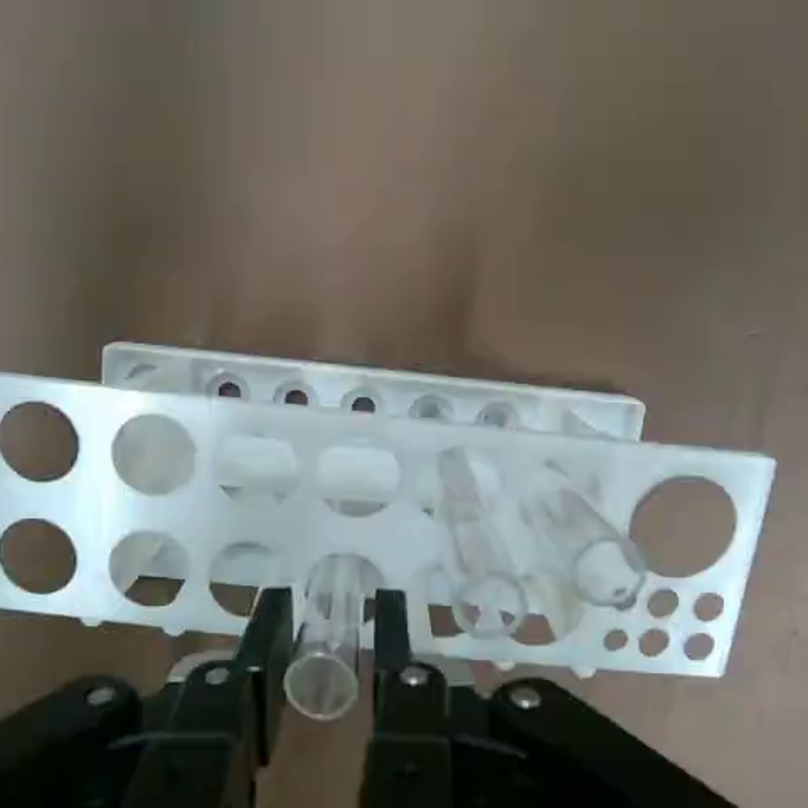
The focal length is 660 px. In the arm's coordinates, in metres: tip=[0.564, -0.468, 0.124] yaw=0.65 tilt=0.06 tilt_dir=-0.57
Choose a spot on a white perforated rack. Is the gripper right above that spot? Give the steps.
White perforated rack: at (369, 507)
Spot straight below the gripper: (335, 624)
Error right in the picture ≈ 0.009 m
Error up in the picture ≈ 0.020 m
Picture right, in the arm's axes = (cos(yaw), sin(yaw)) = (cos(0.65), sin(0.65)) = (0.796, 0.605)
Picture up, in the arm's axes = (-sin(yaw), cos(yaw)) = (-0.605, 0.796)
Move = error right × picture right + error up × picture up = 0.009 × (0.796, 0.605) + 0.020 × (-0.605, 0.796) = (-0.005, 0.021) m
Goal = tip + move = (0.564, -0.468) + (-0.005, 0.021) = (0.559, -0.447) m
Length of the move = √((-0.005)² + 0.021²) = 0.022 m
Lined up (within 0.02 m)? 0.022 ≥ 0.02, so no
